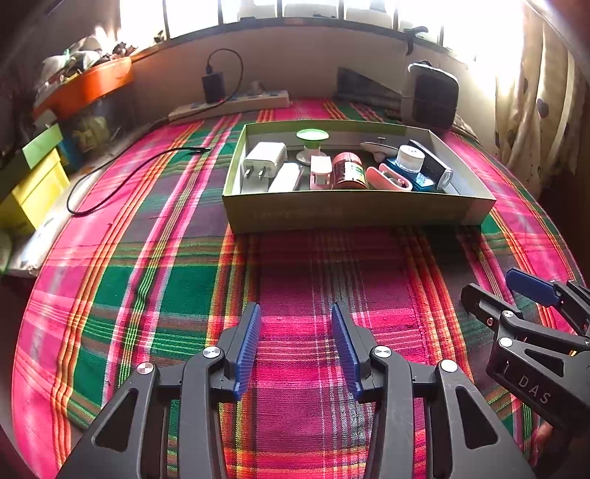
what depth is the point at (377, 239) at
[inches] About 6.4in
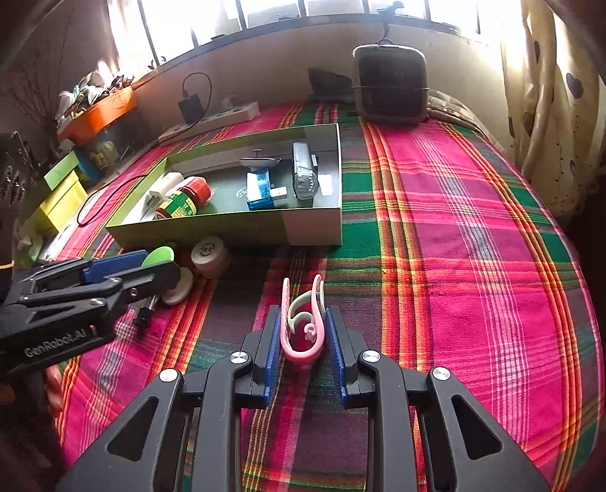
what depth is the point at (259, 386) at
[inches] About 2.8in
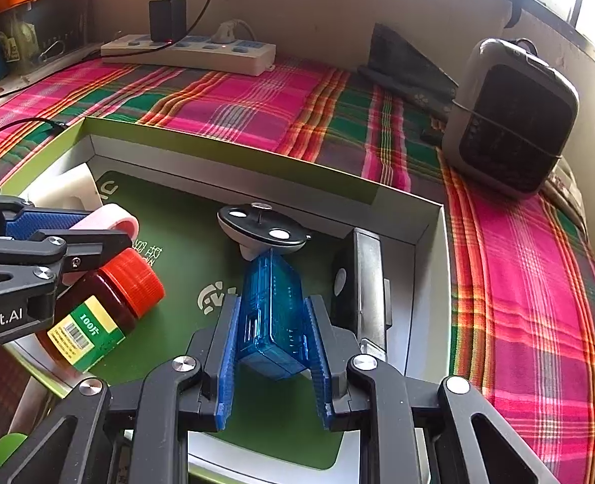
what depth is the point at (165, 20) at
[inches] About 12.0in
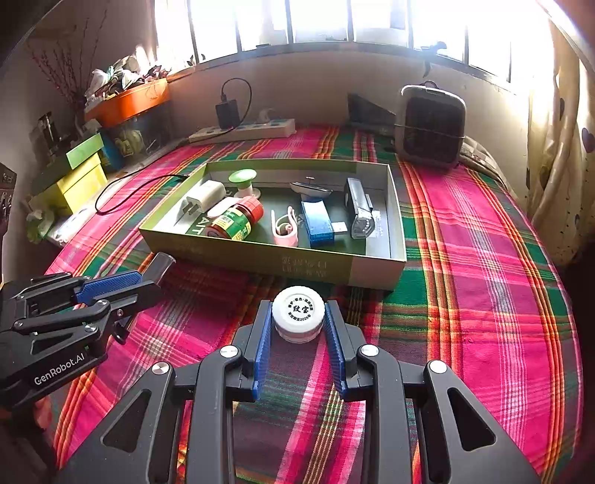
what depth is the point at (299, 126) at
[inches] About 19.7in
